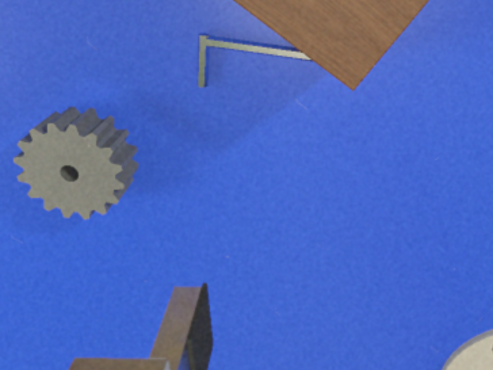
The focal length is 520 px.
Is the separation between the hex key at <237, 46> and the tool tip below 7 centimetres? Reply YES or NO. NO
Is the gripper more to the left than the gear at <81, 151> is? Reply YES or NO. NO
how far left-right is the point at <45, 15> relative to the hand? left: 11.8 centimetres
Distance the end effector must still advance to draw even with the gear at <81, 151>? approximately 10.5 centimetres
